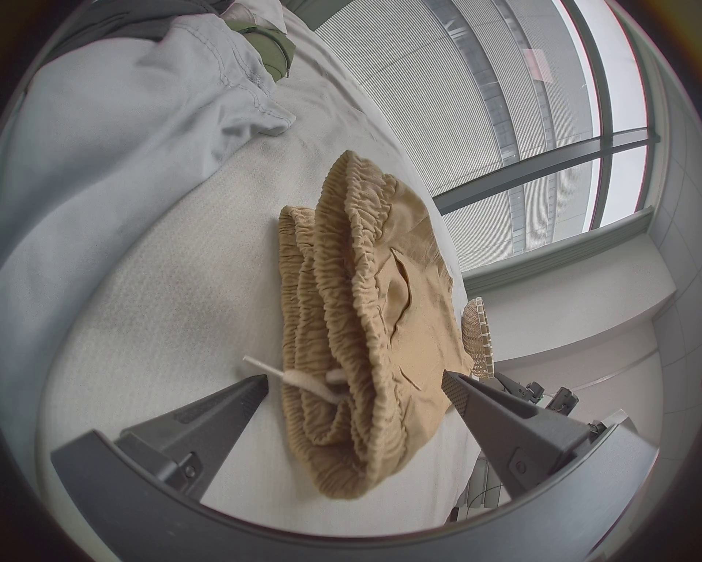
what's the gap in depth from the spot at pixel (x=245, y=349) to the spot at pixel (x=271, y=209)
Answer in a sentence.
Compared with the spot at pixel (x=245, y=349), the spot at pixel (x=271, y=209) is farther from the lens by 1.2 inches.
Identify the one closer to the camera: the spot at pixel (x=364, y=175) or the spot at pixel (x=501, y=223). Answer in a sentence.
Between the spot at pixel (x=364, y=175) and the spot at pixel (x=501, y=223), the lens is nearest to the spot at pixel (x=364, y=175).
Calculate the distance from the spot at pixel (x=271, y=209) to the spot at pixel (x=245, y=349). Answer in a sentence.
Going straight from the spot at pixel (x=271, y=209) to the spot at pixel (x=245, y=349) covers 3.1 inches.
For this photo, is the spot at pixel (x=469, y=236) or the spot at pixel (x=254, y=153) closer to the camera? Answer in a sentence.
Between the spot at pixel (x=469, y=236) and the spot at pixel (x=254, y=153), the lens is nearest to the spot at pixel (x=254, y=153).
